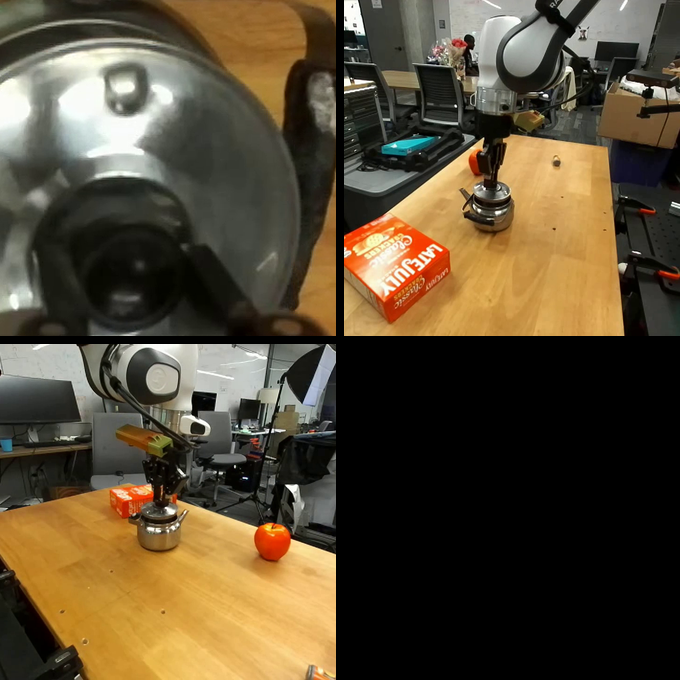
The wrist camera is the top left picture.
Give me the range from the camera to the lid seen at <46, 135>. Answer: approx. 6.5 inches
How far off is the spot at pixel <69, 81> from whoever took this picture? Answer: approx. 6.5 inches
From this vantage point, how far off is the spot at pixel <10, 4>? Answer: approx. 7.3 inches
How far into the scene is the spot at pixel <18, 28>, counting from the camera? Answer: approx. 6.9 inches
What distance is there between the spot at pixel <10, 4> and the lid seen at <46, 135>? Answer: approx. 1.6 inches
